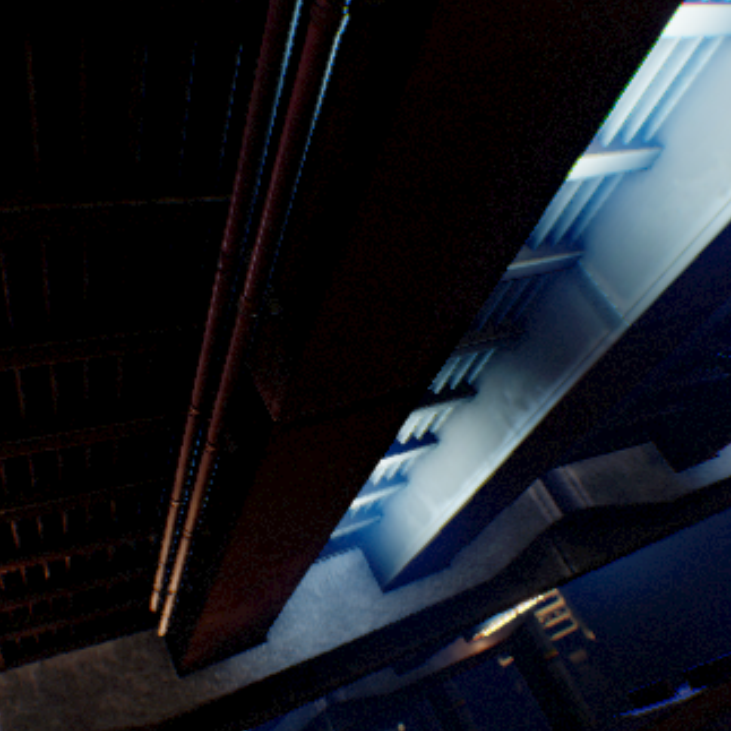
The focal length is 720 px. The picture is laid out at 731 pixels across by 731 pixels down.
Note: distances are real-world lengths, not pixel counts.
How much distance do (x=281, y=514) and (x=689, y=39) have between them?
747 centimetres

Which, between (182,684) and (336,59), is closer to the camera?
(336,59)

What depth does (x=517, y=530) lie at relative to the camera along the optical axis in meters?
20.5

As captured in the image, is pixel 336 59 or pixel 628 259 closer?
pixel 336 59

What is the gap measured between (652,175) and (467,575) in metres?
12.5

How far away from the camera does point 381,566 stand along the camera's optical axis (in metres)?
17.8

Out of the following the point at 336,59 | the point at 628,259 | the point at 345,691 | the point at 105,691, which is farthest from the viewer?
the point at 345,691

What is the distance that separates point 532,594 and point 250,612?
34.7 ft

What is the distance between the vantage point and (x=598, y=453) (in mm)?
23376

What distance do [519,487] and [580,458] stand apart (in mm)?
8248

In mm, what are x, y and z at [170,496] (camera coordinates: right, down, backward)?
(-2986, 2039, -10698)

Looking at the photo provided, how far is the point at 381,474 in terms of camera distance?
15.3 metres

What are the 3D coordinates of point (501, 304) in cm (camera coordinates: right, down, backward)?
(209, -89, -1168)

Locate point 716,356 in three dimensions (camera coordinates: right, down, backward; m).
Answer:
(9.50, -0.11, -20.61)

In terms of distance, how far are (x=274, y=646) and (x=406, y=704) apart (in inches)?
1875

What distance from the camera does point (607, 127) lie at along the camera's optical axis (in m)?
9.05

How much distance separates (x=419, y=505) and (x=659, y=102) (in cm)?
929

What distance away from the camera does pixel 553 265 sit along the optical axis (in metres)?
10.6

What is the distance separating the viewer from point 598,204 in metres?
10.3

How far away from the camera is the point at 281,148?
535 cm

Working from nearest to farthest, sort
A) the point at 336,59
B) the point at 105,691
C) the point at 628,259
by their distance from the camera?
the point at 336,59, the point at 628,259, the point at 105,691

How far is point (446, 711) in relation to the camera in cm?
5907

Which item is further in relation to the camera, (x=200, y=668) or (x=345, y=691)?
(x=345, y=691)
